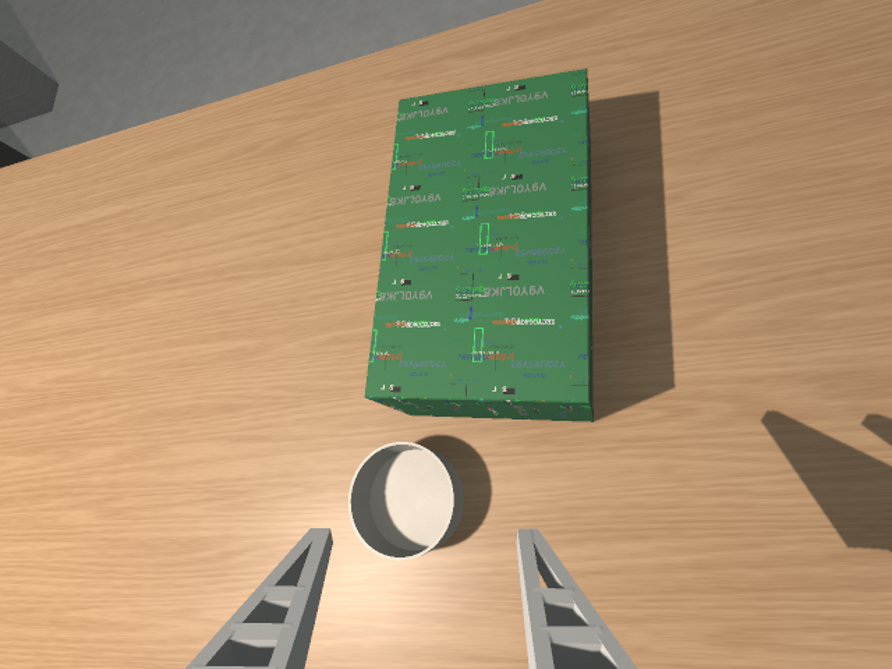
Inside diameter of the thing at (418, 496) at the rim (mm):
67
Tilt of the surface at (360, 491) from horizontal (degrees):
87
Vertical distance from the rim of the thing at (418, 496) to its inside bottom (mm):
26
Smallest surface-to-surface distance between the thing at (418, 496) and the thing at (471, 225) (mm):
21
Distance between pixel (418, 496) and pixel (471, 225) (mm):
181
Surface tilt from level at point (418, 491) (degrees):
0
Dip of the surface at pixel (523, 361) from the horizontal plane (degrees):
0
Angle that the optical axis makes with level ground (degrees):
66
